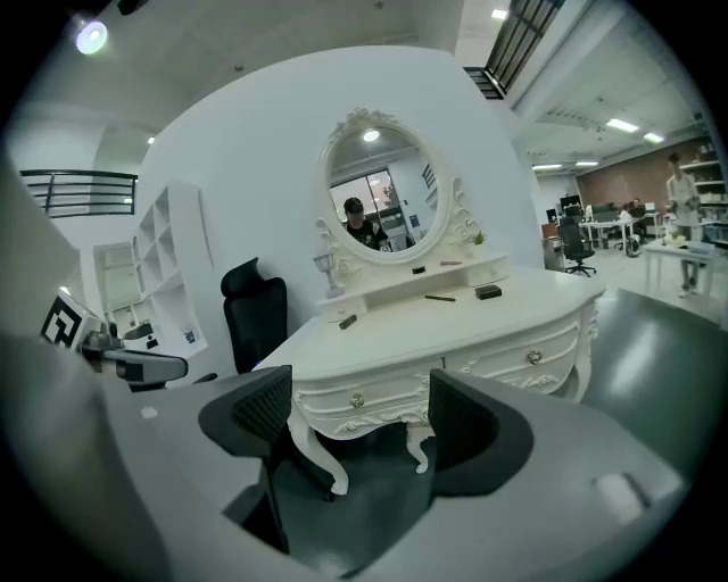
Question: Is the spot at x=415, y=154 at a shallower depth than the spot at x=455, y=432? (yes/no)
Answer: No

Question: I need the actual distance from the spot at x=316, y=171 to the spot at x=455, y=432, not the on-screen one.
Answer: Approx. 0.857 meters

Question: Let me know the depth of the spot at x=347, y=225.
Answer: Approx. 0.706 meters

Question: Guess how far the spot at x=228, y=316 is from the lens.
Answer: Approx. 0.877 meters

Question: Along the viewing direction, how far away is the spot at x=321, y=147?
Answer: Approx. 0.691 meters

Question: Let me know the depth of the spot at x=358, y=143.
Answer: Approx. 0.638 meters

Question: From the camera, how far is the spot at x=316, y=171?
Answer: Approx. 0.652 meters

